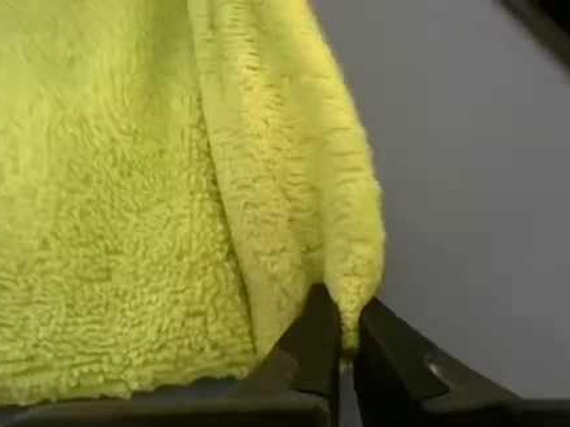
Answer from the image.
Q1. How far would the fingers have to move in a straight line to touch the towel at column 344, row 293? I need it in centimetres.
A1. ~1.2 cm

